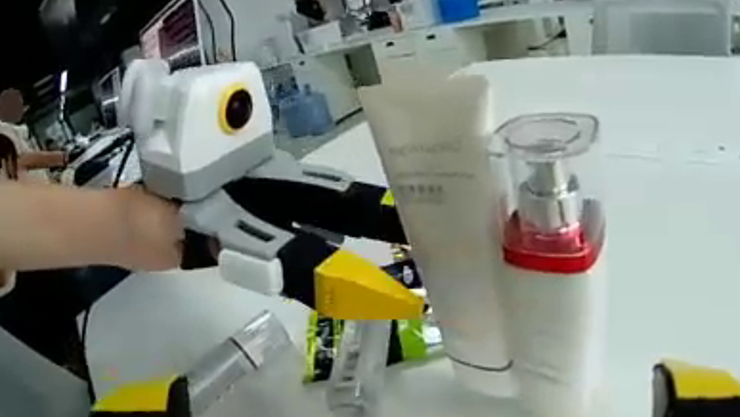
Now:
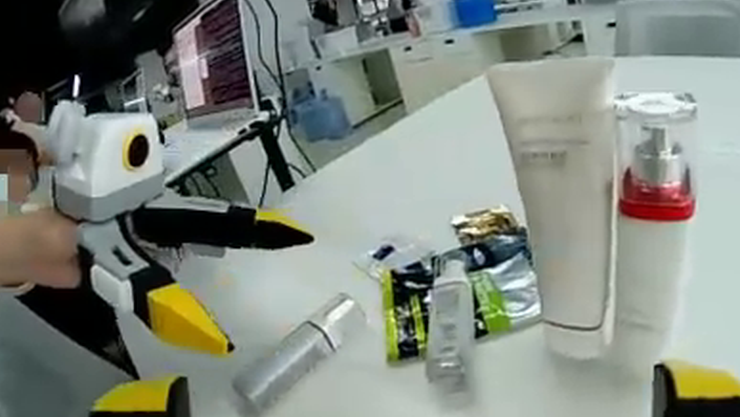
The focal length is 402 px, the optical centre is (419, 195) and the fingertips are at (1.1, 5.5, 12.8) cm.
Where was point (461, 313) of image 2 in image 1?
[370, 339]
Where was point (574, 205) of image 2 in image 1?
[458, 246]
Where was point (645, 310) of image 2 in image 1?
[547, 361]
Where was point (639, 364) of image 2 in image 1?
[550, 410]
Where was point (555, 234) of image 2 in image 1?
[441, 275]
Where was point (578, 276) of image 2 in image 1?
[473, 318]
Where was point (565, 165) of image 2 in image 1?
[444, 201]
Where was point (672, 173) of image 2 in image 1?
[569, 212]
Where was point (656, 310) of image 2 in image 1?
[559, 362]
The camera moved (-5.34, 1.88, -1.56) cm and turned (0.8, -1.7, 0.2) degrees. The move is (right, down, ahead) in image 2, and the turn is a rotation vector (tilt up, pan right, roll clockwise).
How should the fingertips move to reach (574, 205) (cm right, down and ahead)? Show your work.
Match in image 1: (458, 246)
Lens distortion: too large to triangulate
Depth by eye ≈ 18.6 cm
Right of the camera ≈ 7.6 cm
Down from the camera ≈ 0.5 cm
Offset = (right, down, depth) − fingertips = (7.6, 0.5, 18.6) − (1.1, 5.5, 12.8) = (6.5, -5.0, 5.8) cm
Would closing now pinch that exact spot? no
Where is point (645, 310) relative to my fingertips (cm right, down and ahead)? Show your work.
Match in image 1: (547, 361)
Lens distortion: too large to triangulate
Depth by eye ≈ 17.7 cm
Right of the camera ≈ 11.6 cm
Down from the camera ≈ 5.9 cm
Offset = (right, down, depth) − fingertips = (11.6, 5.9, 17.7) − (1.1, 5.5, 12.8) = (10.5, 0.4, 4.9) cm
Would closing now pinch that exact spot? no
